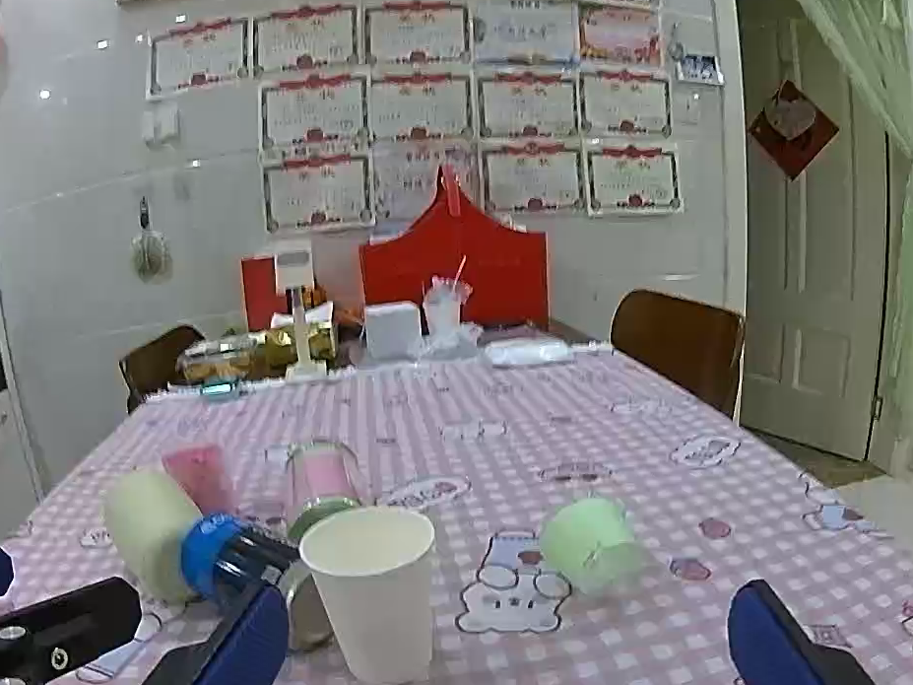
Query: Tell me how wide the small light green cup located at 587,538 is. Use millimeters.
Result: 58 mm or so.
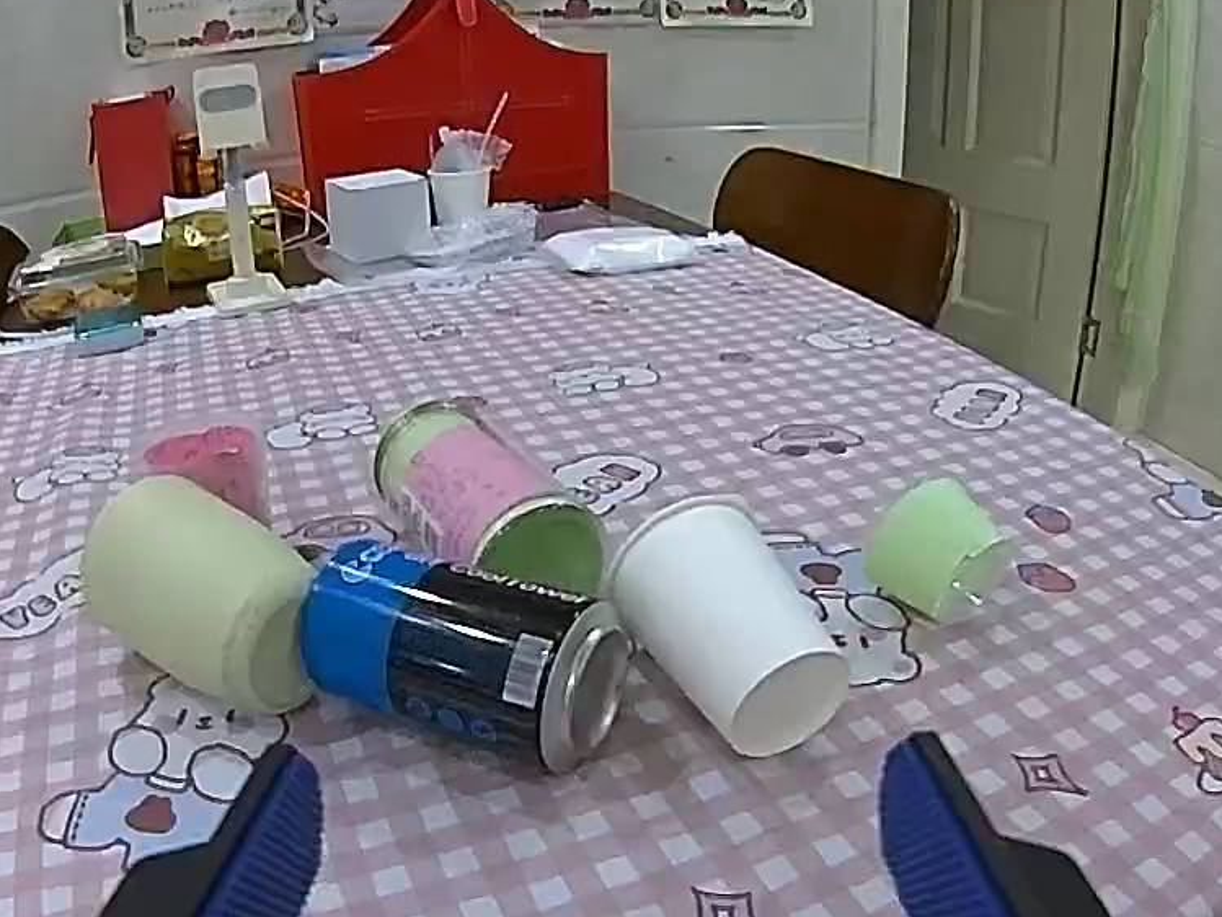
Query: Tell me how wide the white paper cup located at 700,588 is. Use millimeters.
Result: 59 mm or so.
